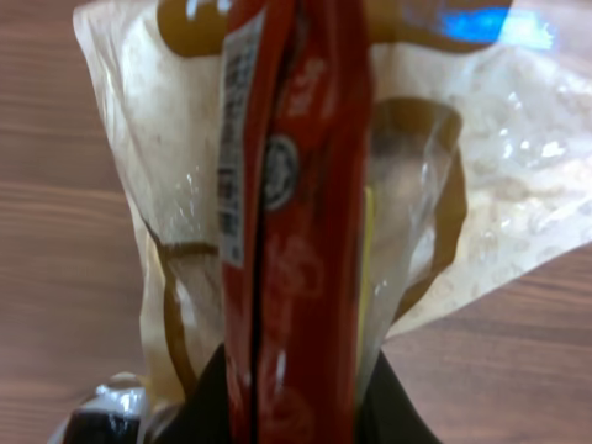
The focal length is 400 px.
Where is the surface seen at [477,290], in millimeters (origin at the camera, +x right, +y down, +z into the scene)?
(138, 52, 307)

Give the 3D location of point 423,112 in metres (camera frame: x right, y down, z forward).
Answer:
(0.091, -0.078, 0.290)

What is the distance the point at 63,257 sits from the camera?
0.994 ft

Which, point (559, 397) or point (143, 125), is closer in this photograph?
point (143, 125)

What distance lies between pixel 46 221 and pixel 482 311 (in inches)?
13.44

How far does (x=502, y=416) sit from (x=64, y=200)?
38.1 centimetres

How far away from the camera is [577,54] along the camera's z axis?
0.282 metres

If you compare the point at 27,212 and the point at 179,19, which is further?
the point at 27,212

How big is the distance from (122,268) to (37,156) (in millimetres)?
105

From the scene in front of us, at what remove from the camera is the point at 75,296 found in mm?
307

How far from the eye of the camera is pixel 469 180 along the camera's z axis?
0.979 ft

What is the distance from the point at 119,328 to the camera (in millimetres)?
310

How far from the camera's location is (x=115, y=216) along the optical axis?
0.299 metres

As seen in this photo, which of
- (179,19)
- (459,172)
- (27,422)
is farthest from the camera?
(27,422)

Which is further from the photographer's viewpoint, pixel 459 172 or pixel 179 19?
pixel 459 172

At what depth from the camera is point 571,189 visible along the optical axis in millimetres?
298

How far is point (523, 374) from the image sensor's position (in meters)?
0.315

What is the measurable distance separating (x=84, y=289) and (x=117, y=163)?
102 millimetres

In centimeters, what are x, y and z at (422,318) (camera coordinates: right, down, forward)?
(9.7, 7.4, 31.0)

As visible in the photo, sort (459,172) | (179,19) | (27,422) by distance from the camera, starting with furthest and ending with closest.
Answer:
(27,422) → (459,172) → (179,19)

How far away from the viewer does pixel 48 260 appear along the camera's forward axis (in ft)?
0.995

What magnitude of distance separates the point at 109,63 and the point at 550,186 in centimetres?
33.3

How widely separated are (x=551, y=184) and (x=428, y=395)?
0.186 metres
